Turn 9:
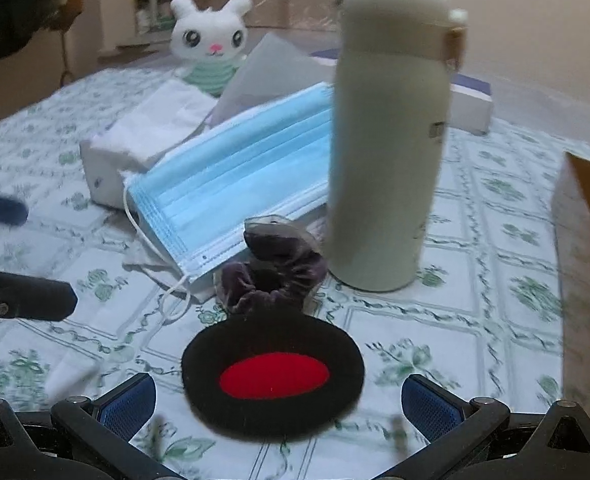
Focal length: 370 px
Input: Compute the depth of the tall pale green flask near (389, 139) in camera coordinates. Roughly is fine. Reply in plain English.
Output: Seen from the camera, the tall pale green flask near (389, 139) lies at a depth of 184 mm.
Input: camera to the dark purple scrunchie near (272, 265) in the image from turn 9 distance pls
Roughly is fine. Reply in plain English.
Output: Looking through the camera, the dark purple scrunchie near (272, 265) in the image from turn 9 is about 205 mm away.
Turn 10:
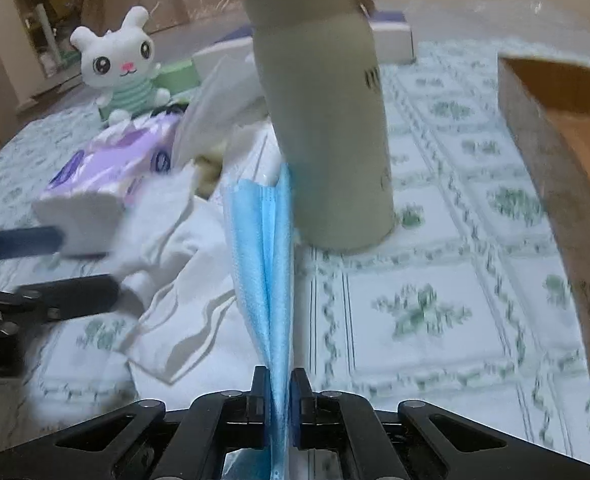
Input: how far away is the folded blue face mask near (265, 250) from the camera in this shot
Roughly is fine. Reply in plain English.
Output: The distance from the camera to the folded blue face mask near (265, 250) is 168 mm.
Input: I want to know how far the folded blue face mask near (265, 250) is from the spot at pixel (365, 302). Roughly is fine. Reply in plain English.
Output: The folded blue face mask near (265, 250) and the spot at pixel (365, 302) sit about 69 mm from each other.
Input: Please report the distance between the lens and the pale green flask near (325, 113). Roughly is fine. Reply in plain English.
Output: The z-distance from the camera to the pale green flask near (325, 113) is 185 mm.
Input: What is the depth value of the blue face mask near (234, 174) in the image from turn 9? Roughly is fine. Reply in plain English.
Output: The blue face mask near (234, 174) in the image from turn 9 appears at a camera distance of 248 mm.
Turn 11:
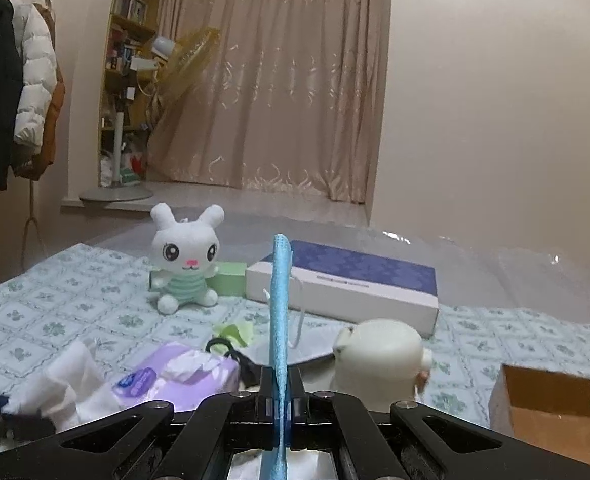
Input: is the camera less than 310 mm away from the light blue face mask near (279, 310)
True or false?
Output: true
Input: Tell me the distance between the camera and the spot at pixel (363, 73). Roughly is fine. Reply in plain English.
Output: The estimated depth of the spot at pixel (363, 73) from the camera is 1941 mm.
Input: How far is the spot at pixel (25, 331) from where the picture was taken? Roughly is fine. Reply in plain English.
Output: The camera is separated from the spot at pixel (25, 331) by 470 mm.
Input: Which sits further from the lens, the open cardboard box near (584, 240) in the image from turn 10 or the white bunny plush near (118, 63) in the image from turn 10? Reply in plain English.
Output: Ranking the white bunny plush near (118, 63) in the image from turn 10 and the open cardboard box near (584, 240) in the image from turn 10 by depth, the farther comes out as the white bunny plush.
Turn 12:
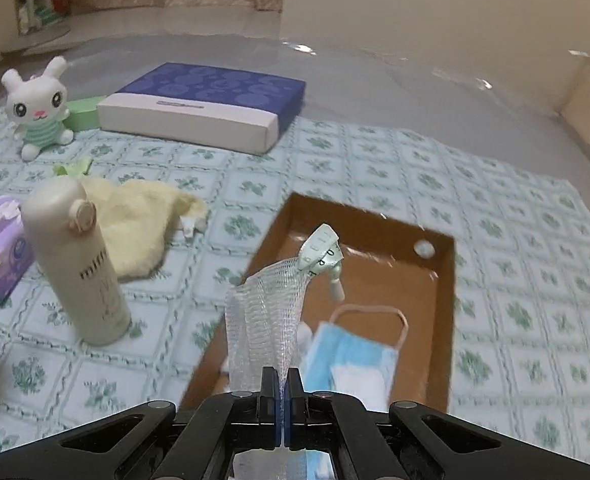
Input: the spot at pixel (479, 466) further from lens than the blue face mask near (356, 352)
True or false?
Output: false
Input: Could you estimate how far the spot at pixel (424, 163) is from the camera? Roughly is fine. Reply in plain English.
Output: The distance from the camera to the spot at pixel (424, 163) is 673 mm.
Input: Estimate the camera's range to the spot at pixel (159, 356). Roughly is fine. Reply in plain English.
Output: The z-distance from the camera to the spot at pixel (159, 356) is 352 mm.
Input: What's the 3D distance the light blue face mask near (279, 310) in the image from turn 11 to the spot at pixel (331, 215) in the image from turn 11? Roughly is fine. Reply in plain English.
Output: The real-world distance between the light blue face mask near (279, 310) in the image from turn 11 and the spot at pixel (331, 215) in the image from turn 11 is approximately 1525 mm.
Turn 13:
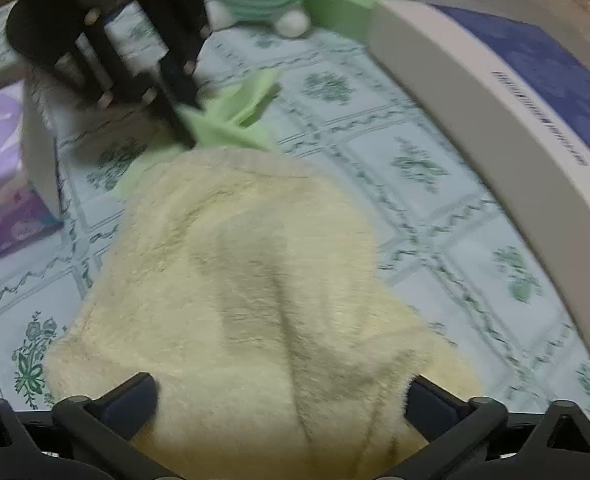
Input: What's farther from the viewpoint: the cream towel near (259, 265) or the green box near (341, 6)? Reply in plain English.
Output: Of the cream towel near (259, 265) and the green box near (341, 6), the one with the larger depth is the green box.
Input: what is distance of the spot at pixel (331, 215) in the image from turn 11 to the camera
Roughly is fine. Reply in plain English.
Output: From where the picture was taken, the spot at pixel (331, 215) in the image from turn 11 is about 1662 mm away.
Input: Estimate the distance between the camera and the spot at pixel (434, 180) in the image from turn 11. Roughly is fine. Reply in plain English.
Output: In camera coordinates, the spot at pixel (434, 180) in the image from turn 11 has a depth of 1373 mm.
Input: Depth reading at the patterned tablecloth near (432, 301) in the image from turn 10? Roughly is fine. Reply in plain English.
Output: The patterned tablecloth near (432, 301) in the image from turn 10 is at a depth of 194 mm.
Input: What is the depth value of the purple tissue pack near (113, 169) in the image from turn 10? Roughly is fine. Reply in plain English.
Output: The purple tissue pack near (113, 169) in the image from turn 10 is at a depth of 255 mm.
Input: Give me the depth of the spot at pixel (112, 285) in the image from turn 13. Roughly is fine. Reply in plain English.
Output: Along the camera's viewing axis, the spot at pixel (112, 285) in the image from turn 13 is 152 mm out.
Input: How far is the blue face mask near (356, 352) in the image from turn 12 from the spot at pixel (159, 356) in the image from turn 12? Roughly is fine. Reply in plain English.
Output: In the real scene, the blue face mask near (356, 352) in the image from turn 12 and the spot at pixel (159, 356) in the image from turn 12 are separated by 201 mm, point to point.
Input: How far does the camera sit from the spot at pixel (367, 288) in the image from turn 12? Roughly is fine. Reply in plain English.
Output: The distance from the camera to the spot at pixel (367, 288) in the image from turn 12 is 442 mm.
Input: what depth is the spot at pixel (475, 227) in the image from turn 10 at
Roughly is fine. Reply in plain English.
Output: The spot at pixel (475, 227) in the image from turn 10 sits 233 mm from the camera.
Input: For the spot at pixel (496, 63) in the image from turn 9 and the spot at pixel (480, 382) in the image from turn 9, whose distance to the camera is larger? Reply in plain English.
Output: As for the spot at pixel (496, 63) in the image from turn 9 and the spot at pixel (480, 382) in the image from turn 9, the farther away is the spot at pixel (496, 63) in the image from turn 9.
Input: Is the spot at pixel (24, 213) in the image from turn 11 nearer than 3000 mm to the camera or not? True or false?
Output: true
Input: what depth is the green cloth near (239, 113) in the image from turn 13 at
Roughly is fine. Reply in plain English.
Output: The depth of the green cloth near (239, 113) in the image from turn 13 is 247 mm.
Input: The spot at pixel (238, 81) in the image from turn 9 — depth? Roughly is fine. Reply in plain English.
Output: Seen from the camera, the spot at pixel (238, 81) in the image from turn 9 lies at a depth of 265 mm.
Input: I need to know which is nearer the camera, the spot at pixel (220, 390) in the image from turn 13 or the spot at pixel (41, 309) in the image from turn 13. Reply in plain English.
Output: In the depth comparison of the spot at pixel (220, 390) in the image from turn 13 and the spot at pixel (41, 309) in the image from turn 13, the closer one is the spot at pixel (220, 390) in the image from turn 13.
